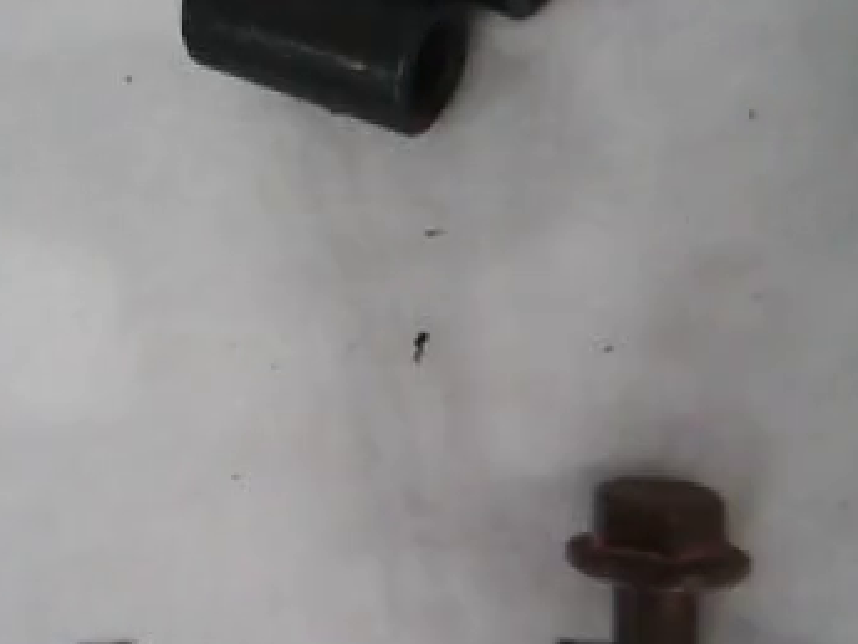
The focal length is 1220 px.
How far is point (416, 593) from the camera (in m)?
0.173
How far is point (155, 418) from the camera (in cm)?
19.0
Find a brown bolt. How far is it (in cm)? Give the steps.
Location: (660, 540)
Edges: (568, 545), (697, 597)
Size in the image = sqrt((697 - 568)**2 + (597 - 545)**2) = 139 px
Actual size ~ 1.7 cm
Depth = focal length * actual size / size in the image = 1220 * 1.7 / 139 = 14.9 cm
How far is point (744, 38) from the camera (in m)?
0.151
